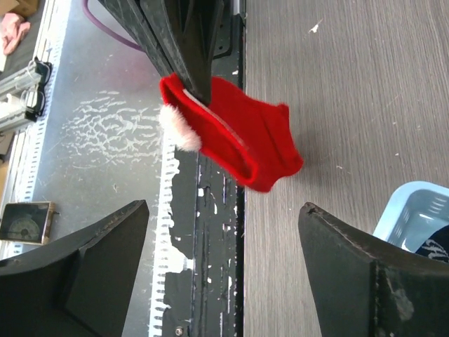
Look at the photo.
Report the distance the blue basket at pixel (427, 206) lies ahead of the fingertips along the gripper's heading. Give it in cm. Leave out the unit. 6
The blue basket at pixel (427, 206), left or right of the fingertips, and how much, in cm? Leave out the unit. Count right as positive. 17
